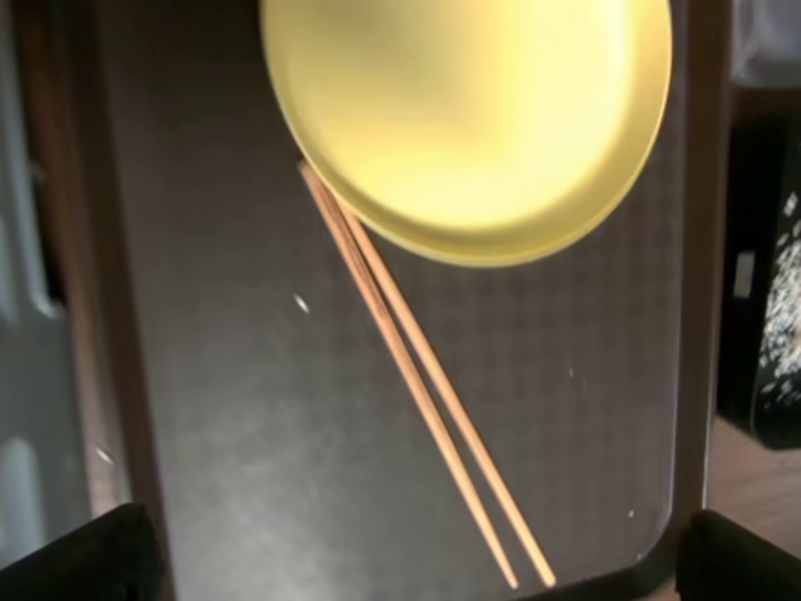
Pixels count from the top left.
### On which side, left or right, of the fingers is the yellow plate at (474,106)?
right

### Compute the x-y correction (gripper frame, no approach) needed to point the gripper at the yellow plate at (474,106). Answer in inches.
right by 1.0 inches and up by 1.8 inches

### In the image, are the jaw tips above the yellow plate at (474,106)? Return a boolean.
false

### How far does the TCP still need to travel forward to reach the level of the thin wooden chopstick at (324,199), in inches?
approximately 7.1 inches

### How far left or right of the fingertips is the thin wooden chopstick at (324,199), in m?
left by 0.040 meters

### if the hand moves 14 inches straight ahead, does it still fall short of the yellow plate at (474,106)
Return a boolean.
false

